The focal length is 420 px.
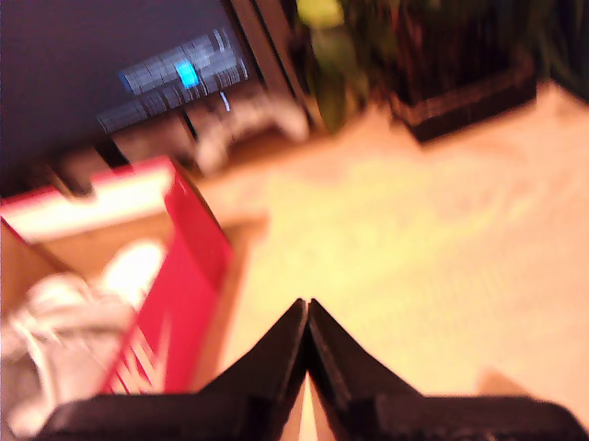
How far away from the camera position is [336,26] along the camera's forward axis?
367 millimetres

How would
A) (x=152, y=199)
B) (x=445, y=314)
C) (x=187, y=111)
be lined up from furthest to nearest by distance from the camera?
(x=187, y=111), (x=152, y=199), (x=445, y=314)

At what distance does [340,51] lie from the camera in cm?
37.9

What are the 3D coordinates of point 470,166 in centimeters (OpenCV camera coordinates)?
(15.2, -4.8, 37.5)

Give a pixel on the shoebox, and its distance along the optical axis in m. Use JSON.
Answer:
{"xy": [179, 294], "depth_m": 0.319}

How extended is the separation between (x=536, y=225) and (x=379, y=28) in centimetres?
22.2

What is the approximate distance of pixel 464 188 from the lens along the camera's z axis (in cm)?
35.6

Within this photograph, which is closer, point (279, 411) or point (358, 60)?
point (279, 411)

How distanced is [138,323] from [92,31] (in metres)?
0.28

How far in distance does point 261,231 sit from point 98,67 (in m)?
0.23

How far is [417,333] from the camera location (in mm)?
271

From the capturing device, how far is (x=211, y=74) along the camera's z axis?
0.41 metres

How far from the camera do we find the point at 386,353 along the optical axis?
10.61 inches

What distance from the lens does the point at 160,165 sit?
360mm

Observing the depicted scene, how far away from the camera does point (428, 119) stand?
1.302ft

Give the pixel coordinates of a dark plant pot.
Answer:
(460, 92)

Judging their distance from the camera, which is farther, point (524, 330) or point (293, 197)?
point (293, 197)

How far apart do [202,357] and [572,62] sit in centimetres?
44.1

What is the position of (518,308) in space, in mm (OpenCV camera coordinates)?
(134, 54, 259)
